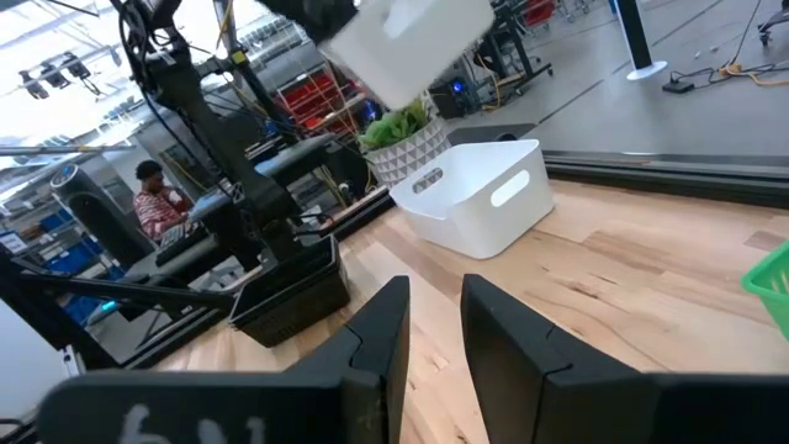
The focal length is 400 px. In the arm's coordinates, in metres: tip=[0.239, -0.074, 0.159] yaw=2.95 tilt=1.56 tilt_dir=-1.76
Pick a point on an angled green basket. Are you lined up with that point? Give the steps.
Angled green basket: pixel (766, 281)
Spot straight below the gripper: below the picture
Gap right in the picture ≈ 0.142 m
Gap up in the picture ≈ 0.092 m
Picture right, in the arm's axes = (cos(yaw), sin(yaw)) = (cos(2.95), sin(2.95)) = (-0.982, 0.190)
Picture up, in the arm's axes = (-sin(yaw), cos(yaw)) = (-0.190, -0.982)
Move = gap right × picture right + gap up × picture up = 0.142 × (-0.982, 0.190) + 0.092 × (-0.190, -0.982) = (-0.157, -0.063) m
Goal = tip + move = (0.239, -0.074) + (-0.157, -0.063) = (0.082, -0.137) m
Distance to move = √((-0.157)² + (-0.063)²) = 0.169 m
Lined up (within 0.02 m)? 0.169 ≥ 0.02, so no
